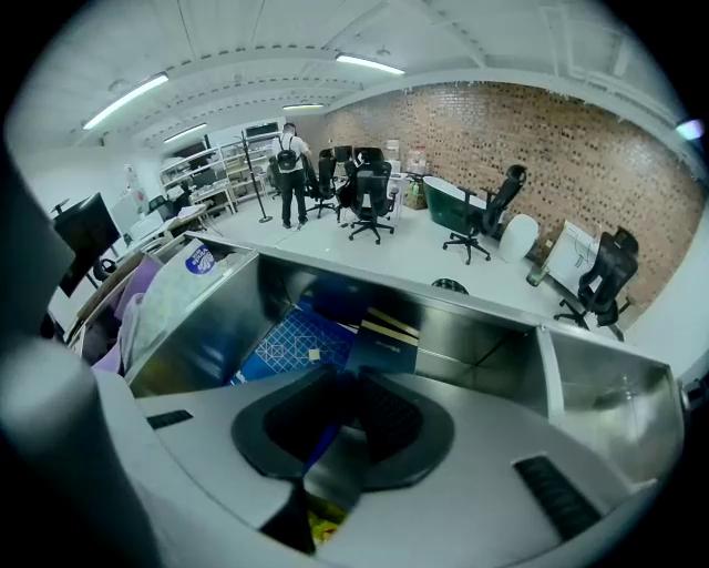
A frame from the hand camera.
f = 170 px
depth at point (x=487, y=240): 2.18 meters.
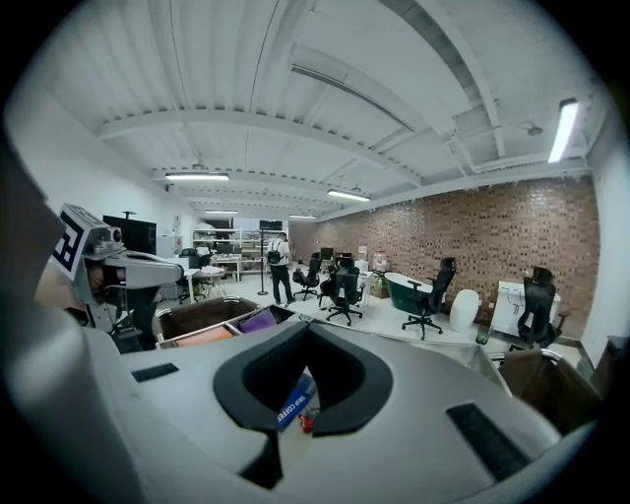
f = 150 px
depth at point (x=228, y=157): 2.27 meters.
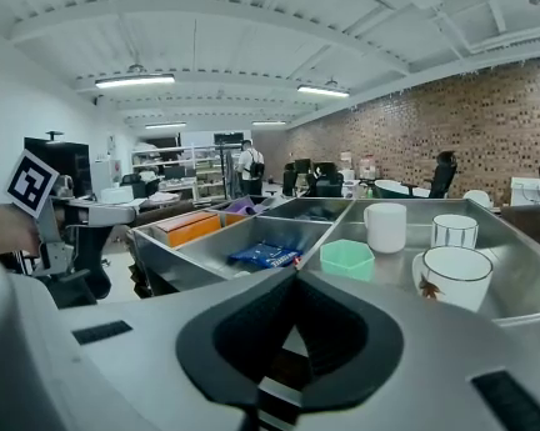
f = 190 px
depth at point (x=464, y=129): 1.78 meters.
